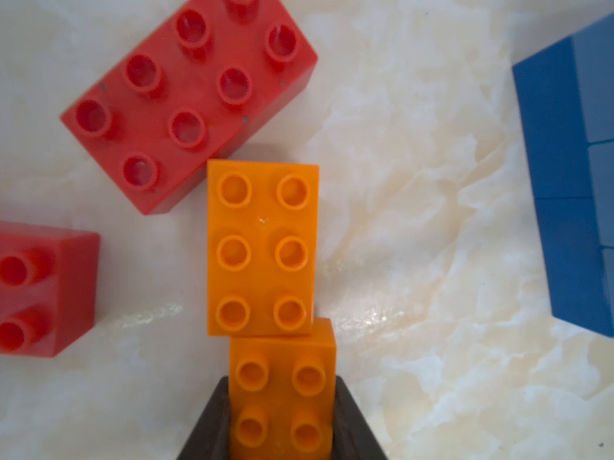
### When the blue brick at [566, 216] is pulled away from the orange brick at [262, 197], which side of the blue brick at [566, 216] goes first, right or left?
right

### If a scanner bar swept this photo starting at its right side, which would it pass over later, the orange brick at [262, 197] or the blue brick at [566, 216]?
the orange brick

